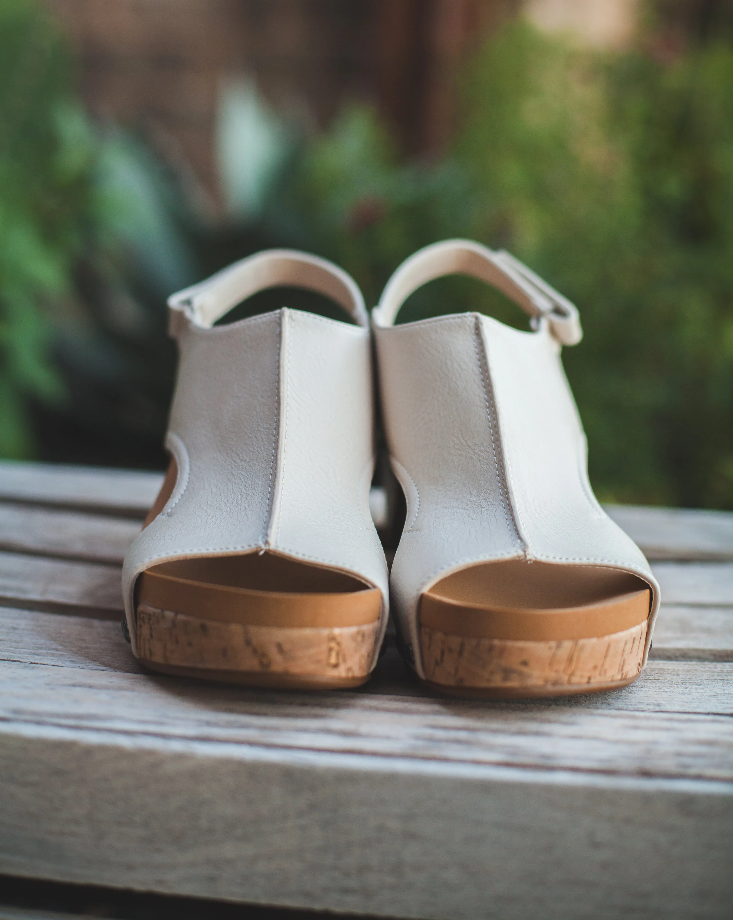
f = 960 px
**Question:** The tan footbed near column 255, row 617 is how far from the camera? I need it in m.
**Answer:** 0.314 m

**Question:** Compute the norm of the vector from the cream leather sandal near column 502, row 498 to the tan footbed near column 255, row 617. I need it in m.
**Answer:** 0.101 m

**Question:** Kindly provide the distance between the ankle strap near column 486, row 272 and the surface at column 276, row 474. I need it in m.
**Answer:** 0.173 m

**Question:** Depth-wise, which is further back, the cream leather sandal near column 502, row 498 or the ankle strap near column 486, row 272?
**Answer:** the ankle strap

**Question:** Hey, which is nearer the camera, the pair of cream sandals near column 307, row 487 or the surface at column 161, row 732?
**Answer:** the surface at column 161, row 732

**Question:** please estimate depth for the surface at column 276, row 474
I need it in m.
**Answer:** 0.352 m

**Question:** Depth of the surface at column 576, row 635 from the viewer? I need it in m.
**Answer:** 0.319 m

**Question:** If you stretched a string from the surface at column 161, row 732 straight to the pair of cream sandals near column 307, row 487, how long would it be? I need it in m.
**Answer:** 0.102 m

